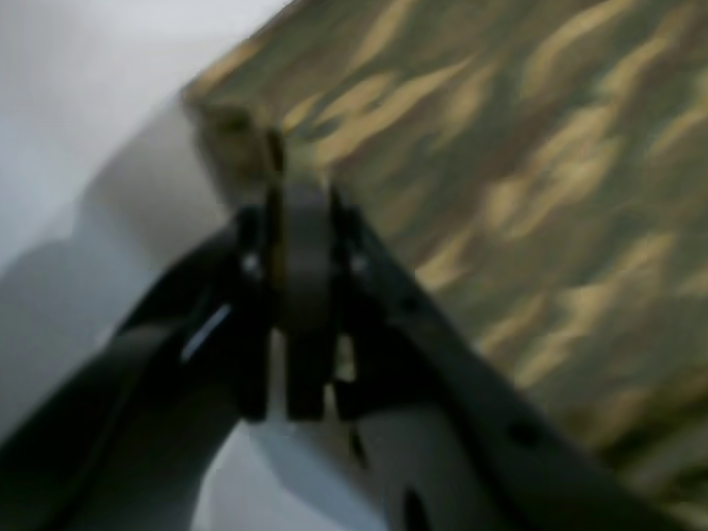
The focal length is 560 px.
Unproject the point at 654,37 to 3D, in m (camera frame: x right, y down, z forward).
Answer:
(0.149, -0.114, 0.295)

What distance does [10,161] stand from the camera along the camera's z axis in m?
0.229

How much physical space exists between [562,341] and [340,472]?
118 mm

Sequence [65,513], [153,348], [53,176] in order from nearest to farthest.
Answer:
[65,513]
[153,348]
[53,176]

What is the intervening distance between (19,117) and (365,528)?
0.797 feet

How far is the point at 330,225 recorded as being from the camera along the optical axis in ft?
0.347

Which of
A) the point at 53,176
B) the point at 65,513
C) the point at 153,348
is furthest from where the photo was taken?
the point at 53,176

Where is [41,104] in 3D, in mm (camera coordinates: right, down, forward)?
(-138, -71, 232)

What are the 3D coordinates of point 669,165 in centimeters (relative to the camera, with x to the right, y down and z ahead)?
(15.4, -5.0, 29.5)

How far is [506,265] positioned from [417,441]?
0.644 ft

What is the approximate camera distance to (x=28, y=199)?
231 millimetres

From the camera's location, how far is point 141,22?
24.1 centimetres

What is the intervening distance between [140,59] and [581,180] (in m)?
0.214

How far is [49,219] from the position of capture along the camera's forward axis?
23.3 centimetres

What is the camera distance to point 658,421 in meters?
0.284

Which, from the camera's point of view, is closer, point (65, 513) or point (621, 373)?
point (65, 513)

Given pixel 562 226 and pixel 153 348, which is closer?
pixel 153 348

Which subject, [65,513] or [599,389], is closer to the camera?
[65,513]

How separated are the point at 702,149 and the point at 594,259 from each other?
0.275ft

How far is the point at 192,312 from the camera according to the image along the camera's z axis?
0.081 metres

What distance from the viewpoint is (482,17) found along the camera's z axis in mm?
278

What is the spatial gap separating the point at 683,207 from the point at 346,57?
0.597 ft

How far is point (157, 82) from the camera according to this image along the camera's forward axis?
0.243 metres
